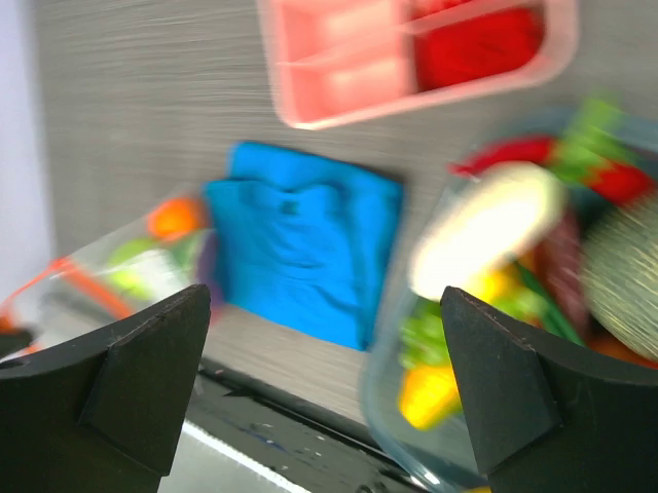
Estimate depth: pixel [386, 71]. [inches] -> about 16.1 in
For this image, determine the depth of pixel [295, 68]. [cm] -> about 38.7 cm
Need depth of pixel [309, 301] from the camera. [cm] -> about 49.6 cm
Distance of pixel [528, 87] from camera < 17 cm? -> no
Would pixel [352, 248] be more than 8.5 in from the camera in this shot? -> yes
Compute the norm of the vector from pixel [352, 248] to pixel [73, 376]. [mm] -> about 377 mm
